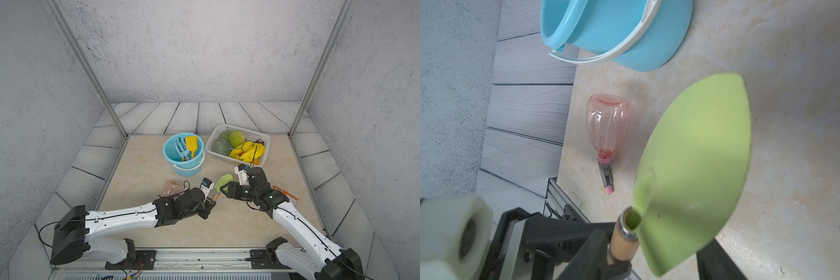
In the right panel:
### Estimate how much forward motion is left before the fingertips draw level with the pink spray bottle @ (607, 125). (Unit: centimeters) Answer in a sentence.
The approach depth from the fingertips to the pink spray bottle @ (607, 125) is about 23.5 cm.

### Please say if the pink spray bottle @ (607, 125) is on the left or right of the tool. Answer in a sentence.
With the gripper as reference, the pink spray bottle @ (607, 125) sits to the left.

